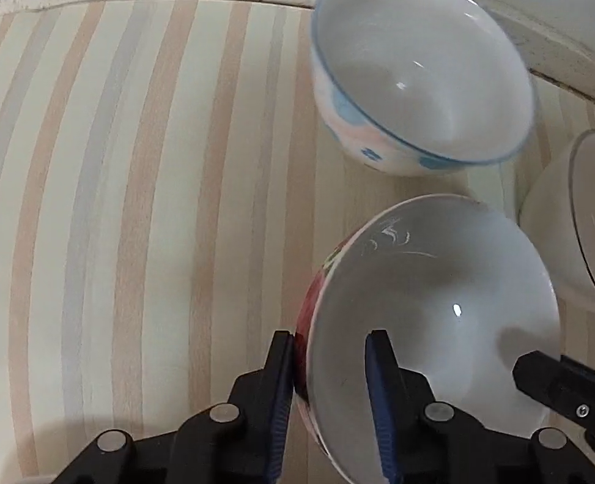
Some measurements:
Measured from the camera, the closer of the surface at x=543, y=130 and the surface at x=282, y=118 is the surface at x=282, y=118.
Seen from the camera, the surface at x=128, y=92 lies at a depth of 19.1 centimeters.
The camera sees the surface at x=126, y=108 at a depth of 19.0 centimeters.
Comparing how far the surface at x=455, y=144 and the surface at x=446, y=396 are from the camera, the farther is the surface at x=455, y=144.
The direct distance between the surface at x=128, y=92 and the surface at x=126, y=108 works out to 1.1 centimeters.
